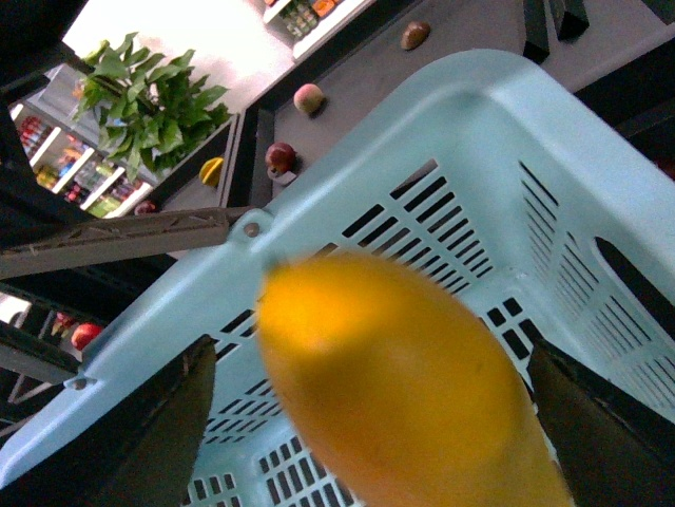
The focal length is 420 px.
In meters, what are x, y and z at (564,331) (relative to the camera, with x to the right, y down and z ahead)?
(0.156, 0.050, 0.286)

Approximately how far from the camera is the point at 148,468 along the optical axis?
0.231ft

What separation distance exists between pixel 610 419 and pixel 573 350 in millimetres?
238

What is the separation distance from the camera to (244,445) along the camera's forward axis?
374mm

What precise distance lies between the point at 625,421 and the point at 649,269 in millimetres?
70

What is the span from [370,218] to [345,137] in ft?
0.140

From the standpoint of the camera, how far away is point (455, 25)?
0.871 meters

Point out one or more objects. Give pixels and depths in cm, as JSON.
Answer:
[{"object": "mango", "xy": [390, 370], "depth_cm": 9.3}, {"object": "open mint-teal basket", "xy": [496, 138], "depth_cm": 17.1}]

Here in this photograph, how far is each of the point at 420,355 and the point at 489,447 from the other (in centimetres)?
2.5

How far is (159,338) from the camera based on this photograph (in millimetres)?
210

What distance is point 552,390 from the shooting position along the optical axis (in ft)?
0.292

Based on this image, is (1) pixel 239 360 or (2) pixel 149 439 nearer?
(2) pixel 149 439

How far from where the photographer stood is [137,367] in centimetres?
21.8

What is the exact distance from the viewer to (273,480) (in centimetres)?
37.3

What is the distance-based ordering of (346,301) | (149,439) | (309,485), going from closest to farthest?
(149,439) → (346,301) → (309,485)

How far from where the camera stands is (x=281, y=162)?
103.1 cm

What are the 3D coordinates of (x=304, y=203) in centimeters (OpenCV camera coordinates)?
(-1.5, -2.5, 18.7)

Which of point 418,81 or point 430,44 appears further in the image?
point 430,44
